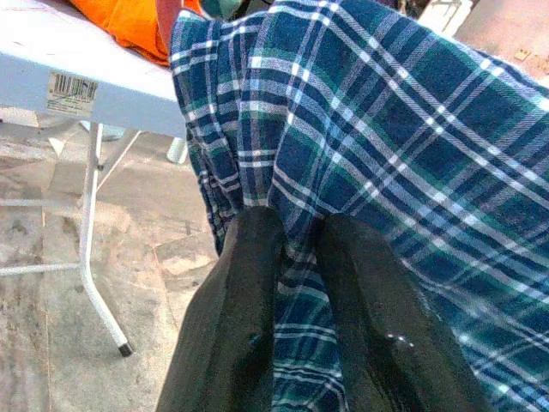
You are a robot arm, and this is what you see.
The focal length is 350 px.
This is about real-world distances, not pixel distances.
- point [448, 60] to point [162, 112] straight line: 31.5 cm
- point [516, 91] to point [144, 251] straight line: 115.8 cm
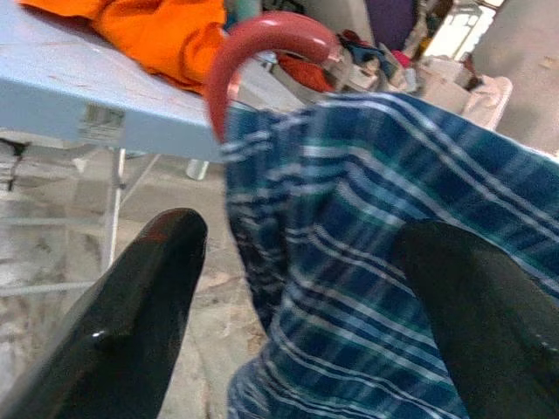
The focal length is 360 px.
- point [19, 14] to point [139, 76] straight line: 12.7 cm
- point [316, 304] to point [481, 166] straight line: 5.9 cm
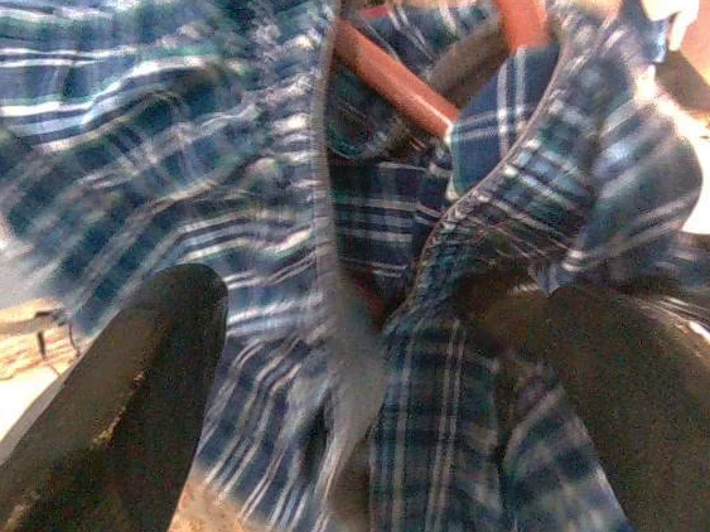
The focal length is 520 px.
- point [362, 202] to point [484, 42] straight line: 5.8 cm
- point [588, 223] to point [450, 444] straight line: 9.0 cm
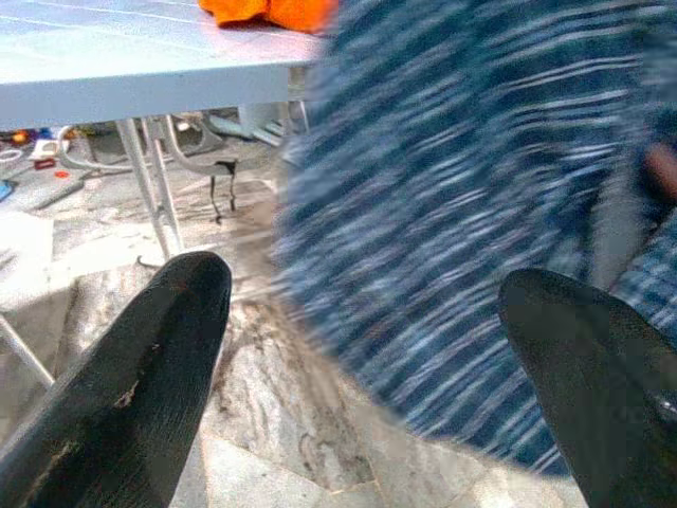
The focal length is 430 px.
- point [225, 377] to point [143, 330] straight line: 99.0 cm
- point [60, 322] to point [190, 16] straight line: 86.9 cm
